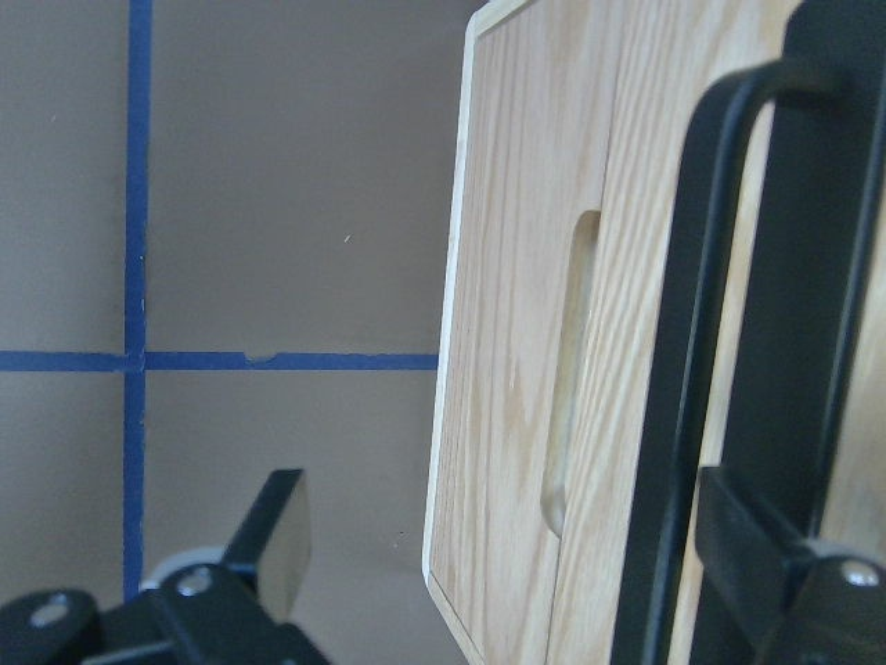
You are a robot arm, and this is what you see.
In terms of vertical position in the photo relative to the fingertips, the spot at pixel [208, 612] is further down.
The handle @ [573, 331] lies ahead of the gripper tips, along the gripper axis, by 3.5 in.
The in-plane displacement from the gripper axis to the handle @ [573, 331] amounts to 1.2 in to the right and 0.8 in up.
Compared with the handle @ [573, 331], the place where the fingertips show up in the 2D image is lower.
